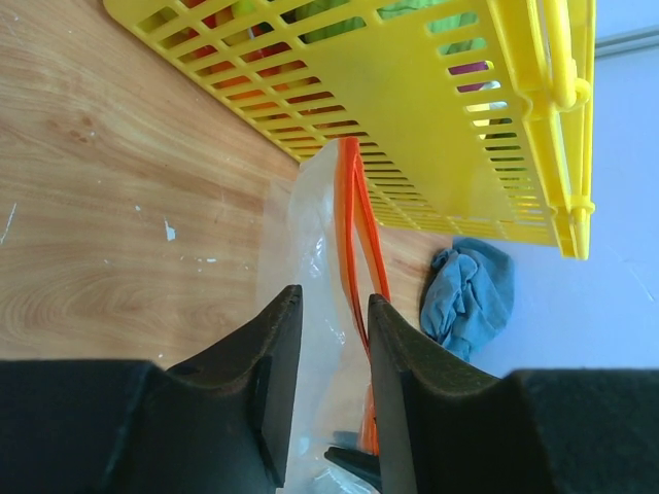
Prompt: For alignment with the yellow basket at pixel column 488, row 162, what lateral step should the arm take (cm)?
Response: Looks like 10.5 centimetres right.

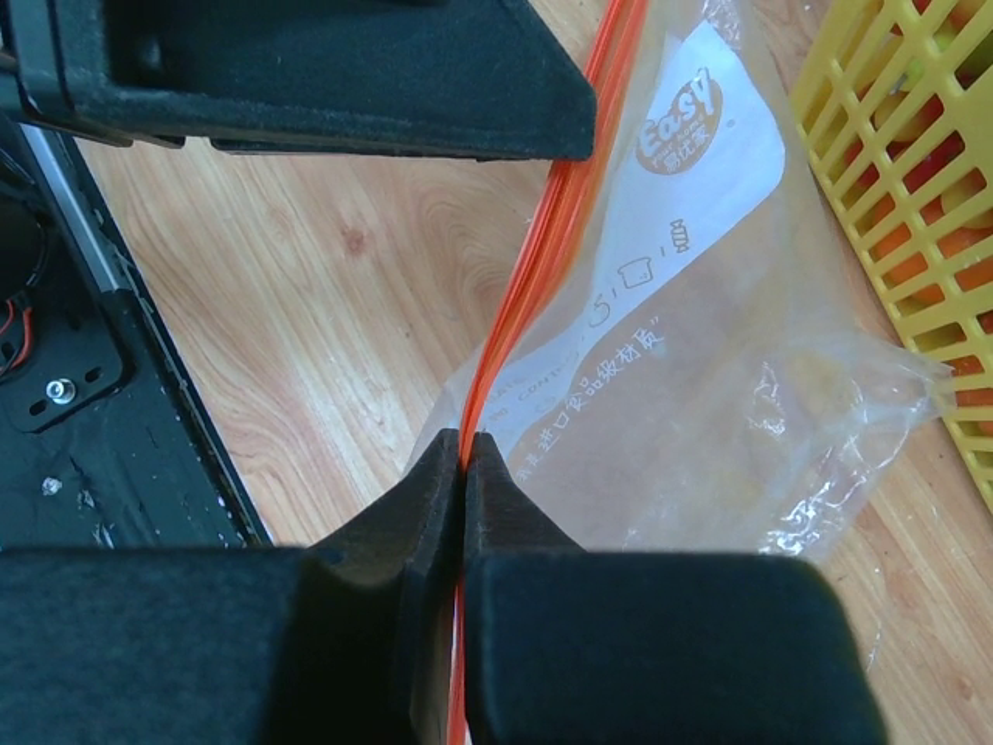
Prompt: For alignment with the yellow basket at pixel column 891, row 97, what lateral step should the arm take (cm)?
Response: Looks like 16.0 centimetres right.

